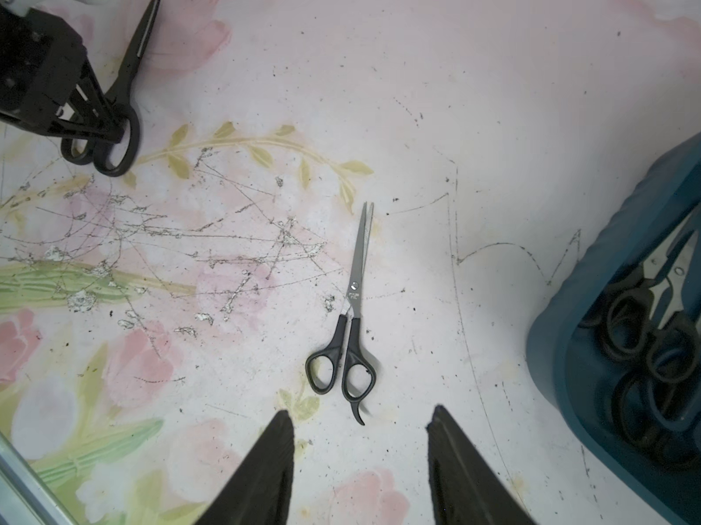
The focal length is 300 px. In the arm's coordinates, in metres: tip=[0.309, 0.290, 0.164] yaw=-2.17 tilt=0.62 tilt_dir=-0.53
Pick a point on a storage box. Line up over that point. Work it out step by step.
Storage box: pixel (601, 272)
Where the gripper would land: (368, 353)
Gap right in the image ≈ 0.139 m
Gap up in the image ≈ 0.055 m
Image right, in the arm's axes = (cos(yaw), sin(yaw)) = (cos(-2.17), sin(-2.17)) = (-0.564, -0.826)
Image up, in the arm's axes = (-sin(yaw), cos(yaw)) = (0.826, -0.564)
Move = gap right × image right + gap up × image up = 0.139 × (-0.564, -0.826) + 0.055 × (0.826, -0.564) = (-0.033, -0.146) m
New position = tip + move = (0.309, 0.290) + (-0.033, -0.146) = (0.276, 0.144) m
Distance to move = √((-0.033)² + (-0.146)²) = 0.150 m
Already lined up (within 0.02 m)? 0.150 ≥ 0.02, so no
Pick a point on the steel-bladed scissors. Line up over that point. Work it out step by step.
Steel-bladed scissors: pixel (354, 319)
Where the gripper would land: (368, 353)
Gap right in the image ≈ -0.010 m
Gap up in the image ≈ 0.026 m
Image right, in the arm's axes = (cos(yaw), sin(yaw)) = (cos(-2.17), sin(-2.17)) = (-0.564, -0.826)
Image up, in the arm's axes = (-sin(yaw), cos(yaw)) = (0.826, -0.564)
Move = gap right × image right + gap up × image up = -0.010 × (-0.564, -0.826) + 0.026 × (0.826, -0.564) = (0.027, -0.006) m
New position = tip + move = (0.309, 0.290) + (0.027, -0.006) = (0.336, 0.284) m
Distance to move = √(0.027² + (-0.006)²) = 0.028 m
Already lined up (within 0.02 m)? 0.028 ≥ 0.02, so no
